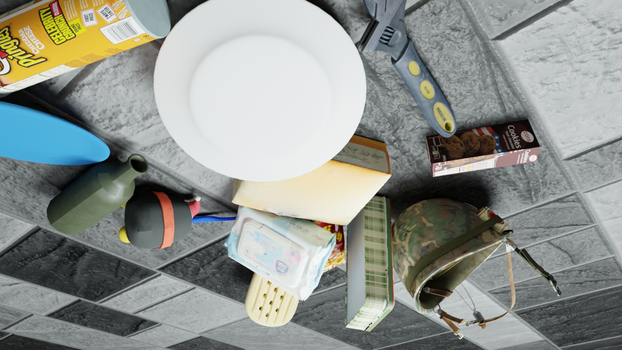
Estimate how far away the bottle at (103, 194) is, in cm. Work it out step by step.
Endpoints: (51, 225), (145, 160)
Real span ≈ 17.6 cm
Apparent span = √((145 - 51)² + (225 - 160)²) = 114 px
Focal length ≈ 450 px
Distance = focal length × real span / apparent span = 450 × 17.6 / 114 = 69.5 cm
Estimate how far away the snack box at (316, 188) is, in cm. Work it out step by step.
Endpoints: (232, 202), (385, 145)
Real span ≈ 24.1 cm
Apparent span = √((385 - 232)² + (202 - 145)²) = 163 px
Distance = focal length × real span / apparent span = 450 × 24.1 / 163 = 66.5 cm
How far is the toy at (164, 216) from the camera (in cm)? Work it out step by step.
Endpoints: (124, 210), (199, 210)
Real span ≈ 12.3 cm
Apparent span = 199 - 124 = 75 px
Distance = focal length × real span / apparent span = 450 × 12.3 / 75 = 73.8 cm
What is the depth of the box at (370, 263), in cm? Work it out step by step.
Endpoints: (373, 196), (371, 330)
Real span ≈ 22.2 cm
Apparent span = √((373 - 371)² + (330 - 196)²) = 134 px
Distance = focal length × real span / apparent span = 450 × 22.2 / 134 = 74.6 cm
